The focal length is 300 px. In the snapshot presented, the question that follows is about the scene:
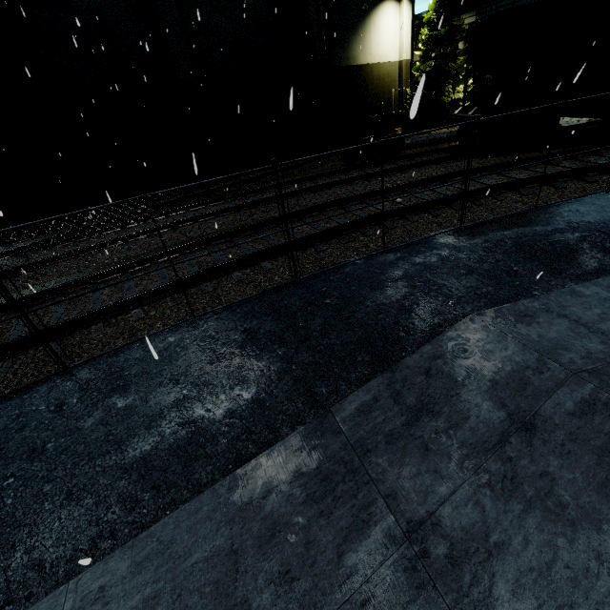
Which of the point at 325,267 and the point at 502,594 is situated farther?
the point at 325,267

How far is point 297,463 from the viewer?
8.82ft

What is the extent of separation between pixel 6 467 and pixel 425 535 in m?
4.30

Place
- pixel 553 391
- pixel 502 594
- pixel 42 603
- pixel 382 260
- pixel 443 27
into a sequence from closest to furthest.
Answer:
pixel 502 594
pixel 42 603
pixel 553 391
pixel 382 260
pixel 443 27

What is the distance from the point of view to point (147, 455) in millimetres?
3195

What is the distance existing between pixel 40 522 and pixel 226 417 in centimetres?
181

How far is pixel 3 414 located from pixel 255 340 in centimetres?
345

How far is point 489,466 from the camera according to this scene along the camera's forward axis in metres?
2.42

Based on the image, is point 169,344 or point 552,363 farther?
point 169,344

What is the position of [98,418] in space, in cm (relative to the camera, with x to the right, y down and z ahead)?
(-252, 139, 373)

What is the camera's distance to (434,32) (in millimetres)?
21953

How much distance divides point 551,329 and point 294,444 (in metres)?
3.24

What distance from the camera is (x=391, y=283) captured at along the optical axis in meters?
5.34

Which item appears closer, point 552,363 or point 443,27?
point 552,363

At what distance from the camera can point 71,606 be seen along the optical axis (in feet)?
6.86

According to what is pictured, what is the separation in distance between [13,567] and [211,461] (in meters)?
1.66

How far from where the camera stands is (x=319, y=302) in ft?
17.0

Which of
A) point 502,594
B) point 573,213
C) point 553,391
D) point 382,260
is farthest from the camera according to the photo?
point 573,213

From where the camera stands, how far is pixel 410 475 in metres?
2.46

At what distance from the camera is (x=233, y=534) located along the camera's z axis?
2305mm

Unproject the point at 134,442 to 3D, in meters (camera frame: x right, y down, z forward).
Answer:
(-1.87, 1.51, 3.35)

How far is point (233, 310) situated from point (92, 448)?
2.75 m

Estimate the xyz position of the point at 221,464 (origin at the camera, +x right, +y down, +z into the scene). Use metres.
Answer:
(-0.85, 1.63, 3.11)
